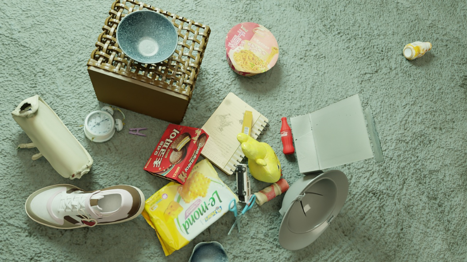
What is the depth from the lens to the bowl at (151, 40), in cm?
78.1
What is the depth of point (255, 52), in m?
1.052
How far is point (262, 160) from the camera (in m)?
0.916
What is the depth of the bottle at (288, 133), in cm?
106.7
